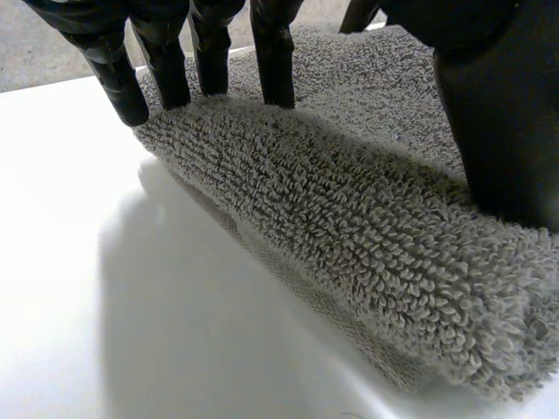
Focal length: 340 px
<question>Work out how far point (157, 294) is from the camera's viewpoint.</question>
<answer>0.229 m.</answer>
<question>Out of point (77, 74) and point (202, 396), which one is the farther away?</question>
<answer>Point (77, 74).</answer>
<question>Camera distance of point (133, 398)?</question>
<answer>0.185 m.</answer>
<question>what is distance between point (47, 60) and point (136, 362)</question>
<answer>0.565 m.</answer>
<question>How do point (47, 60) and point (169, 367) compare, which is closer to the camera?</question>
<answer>Point (169, 367).</answer>
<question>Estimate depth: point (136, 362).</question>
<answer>0.198 m.</answer>
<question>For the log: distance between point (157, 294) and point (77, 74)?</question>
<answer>0.520 m.</answer>
